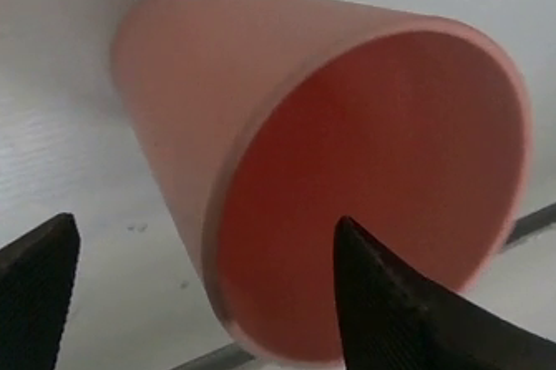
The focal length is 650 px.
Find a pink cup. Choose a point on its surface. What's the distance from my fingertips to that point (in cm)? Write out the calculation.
Where the fingertips would meet: at (200, 226), depth ≈ 14.9 cm
Pink cup: at (327, 166), depth ≈ 21.0 cm
Forward = object depth − fingertip depth = 21.0 − 14.9 = 6.1 cm
Right of the fingertips ≈ 3.8 cm
Down from the fingertips ≈ -1.3 cm
Straight-line distance = √(forward² + right² + down²) = √(6.1² + 3.8² + (-1.3)²) = 7.3 cm
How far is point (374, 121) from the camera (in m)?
0.199
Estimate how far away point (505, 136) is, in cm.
15.9
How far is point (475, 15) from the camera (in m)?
0.300
